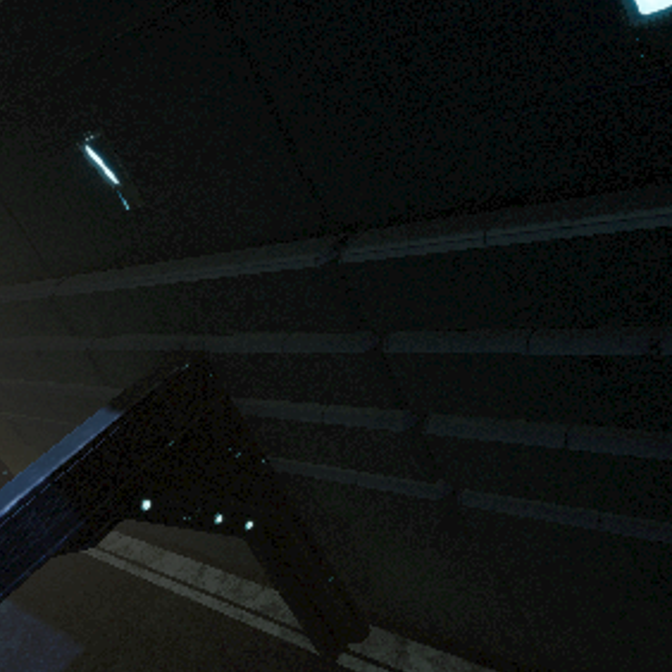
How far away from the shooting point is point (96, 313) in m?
10.4

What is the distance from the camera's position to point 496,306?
18.8ft

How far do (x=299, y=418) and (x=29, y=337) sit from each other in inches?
243

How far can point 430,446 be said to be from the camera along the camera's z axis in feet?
24.1

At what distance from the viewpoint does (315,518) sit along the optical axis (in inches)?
412

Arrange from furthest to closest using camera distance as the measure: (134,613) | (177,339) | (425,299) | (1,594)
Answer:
(134,613) > (177,339) > (1,594) > (425,299)

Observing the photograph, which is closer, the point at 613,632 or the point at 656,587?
the point at 656,587

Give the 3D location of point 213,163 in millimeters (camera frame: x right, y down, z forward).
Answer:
(-1141, -1628, 7233)

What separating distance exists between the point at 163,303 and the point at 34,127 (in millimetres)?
2498

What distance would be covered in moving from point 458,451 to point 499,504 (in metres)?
0.70

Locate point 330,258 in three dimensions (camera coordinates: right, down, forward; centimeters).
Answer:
(-4, -69, 679)

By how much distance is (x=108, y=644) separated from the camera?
1350 centimetres

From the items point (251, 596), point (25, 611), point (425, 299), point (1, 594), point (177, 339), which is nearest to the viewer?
point (425, 299)

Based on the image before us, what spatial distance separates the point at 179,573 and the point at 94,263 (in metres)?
6.90

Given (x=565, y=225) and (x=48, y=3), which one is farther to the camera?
(x=48, y=3)

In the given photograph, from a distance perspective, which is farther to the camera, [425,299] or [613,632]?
[613,632]

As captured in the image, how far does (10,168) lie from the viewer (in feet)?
32.7

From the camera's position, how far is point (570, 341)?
555 cm

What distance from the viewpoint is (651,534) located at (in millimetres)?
6168

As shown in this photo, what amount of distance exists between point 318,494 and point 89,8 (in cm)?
589

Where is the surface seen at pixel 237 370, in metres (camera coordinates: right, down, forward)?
(-1.13, 0.40, 8.90)

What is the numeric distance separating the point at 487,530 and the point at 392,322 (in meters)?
2.50

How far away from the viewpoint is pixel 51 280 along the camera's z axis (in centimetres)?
1177
